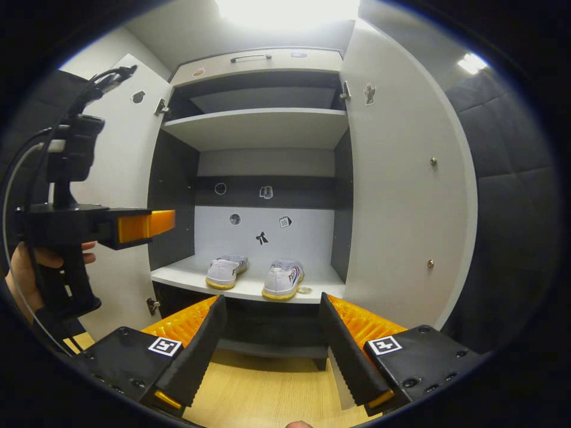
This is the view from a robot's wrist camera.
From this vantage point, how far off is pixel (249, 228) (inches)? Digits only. 24.3
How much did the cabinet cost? The photo can't show what the cabinet cost.
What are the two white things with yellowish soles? A pair of shoes.
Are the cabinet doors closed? No, the cabinet doors are open.
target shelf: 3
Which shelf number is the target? The target is shelf 3.
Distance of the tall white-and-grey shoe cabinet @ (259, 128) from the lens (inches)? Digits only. 18.0
